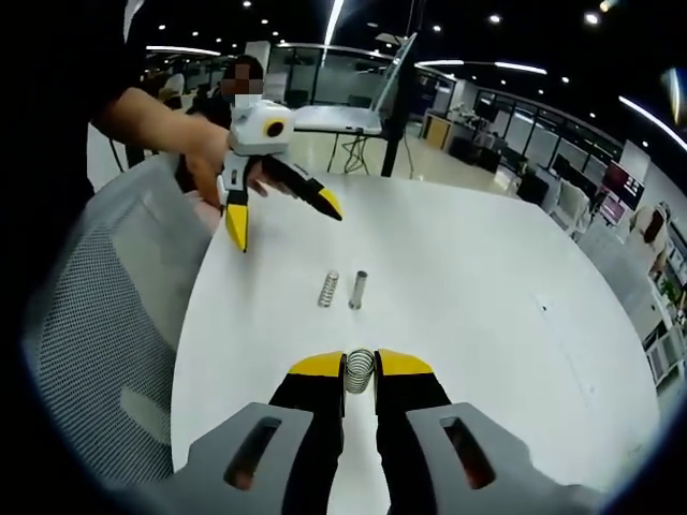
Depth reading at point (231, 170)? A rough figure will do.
Point (231, 170) sits about 0.2 metres away.

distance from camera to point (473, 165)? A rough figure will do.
About 4.3 metres.

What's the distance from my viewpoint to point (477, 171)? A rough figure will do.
4.0 metres, roughly.

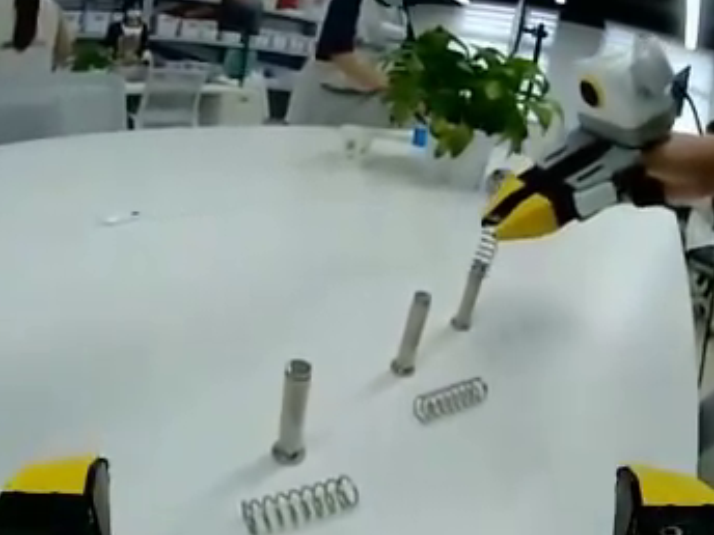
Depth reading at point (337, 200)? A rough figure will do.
Point (337, 200) sits about 0.7 metres away.

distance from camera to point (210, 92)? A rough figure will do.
About 2.8 metres.

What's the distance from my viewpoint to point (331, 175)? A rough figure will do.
0.8 metres, roughly.

